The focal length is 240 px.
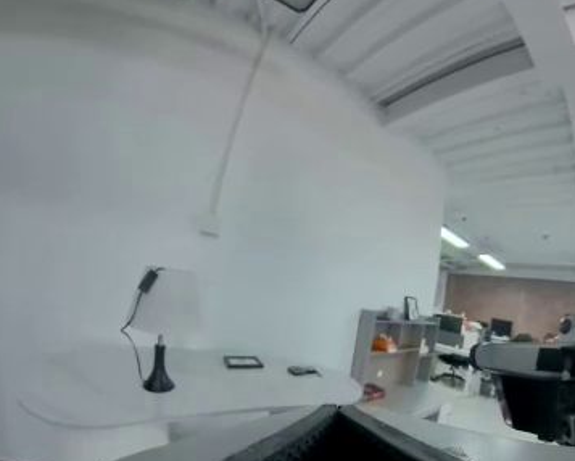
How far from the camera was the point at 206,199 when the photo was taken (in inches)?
46.45

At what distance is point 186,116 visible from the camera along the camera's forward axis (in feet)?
3.802

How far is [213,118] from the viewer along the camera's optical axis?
4.008 feet

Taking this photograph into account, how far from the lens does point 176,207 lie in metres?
1.113

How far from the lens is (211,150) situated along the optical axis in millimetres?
1210

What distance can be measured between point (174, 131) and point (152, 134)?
103 mm

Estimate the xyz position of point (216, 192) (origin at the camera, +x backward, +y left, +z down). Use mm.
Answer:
(-1202, 341, -187)

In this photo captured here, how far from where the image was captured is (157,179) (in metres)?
1.081

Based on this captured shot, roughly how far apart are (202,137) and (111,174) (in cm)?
44.0

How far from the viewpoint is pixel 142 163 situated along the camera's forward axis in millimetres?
1057

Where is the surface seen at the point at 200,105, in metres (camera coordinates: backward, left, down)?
(-1.195, 0.436, -0.627)

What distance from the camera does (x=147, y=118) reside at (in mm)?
1075

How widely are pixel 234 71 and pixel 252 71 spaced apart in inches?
4.12

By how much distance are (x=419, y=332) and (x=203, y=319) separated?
5.953 feet

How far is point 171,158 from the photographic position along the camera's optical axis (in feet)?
3.668

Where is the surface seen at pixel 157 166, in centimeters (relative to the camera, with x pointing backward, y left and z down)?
(-108.5, 58.7, -30.1)
